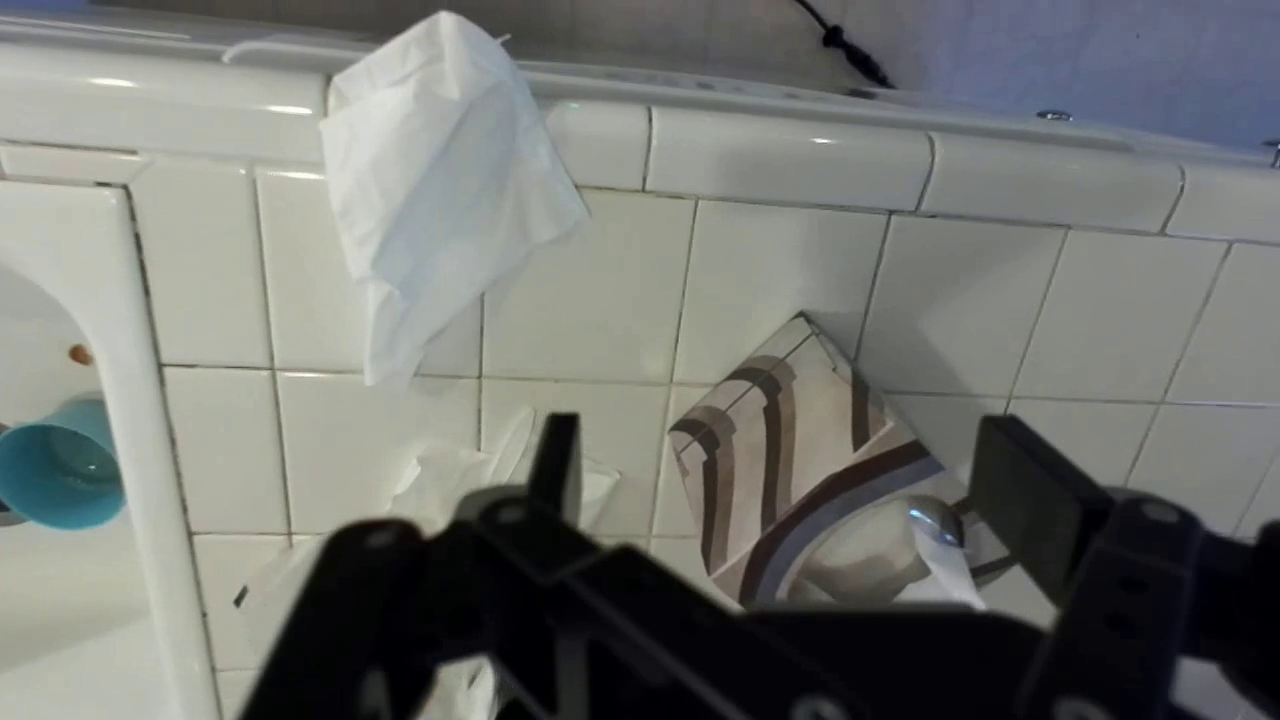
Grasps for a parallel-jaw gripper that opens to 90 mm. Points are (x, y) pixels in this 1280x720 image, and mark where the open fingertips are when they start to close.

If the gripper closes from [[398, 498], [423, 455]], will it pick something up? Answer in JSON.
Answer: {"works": false, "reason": "too_narrow"}

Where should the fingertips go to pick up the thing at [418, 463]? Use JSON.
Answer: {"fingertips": [[384, 526], [448, 429]]}

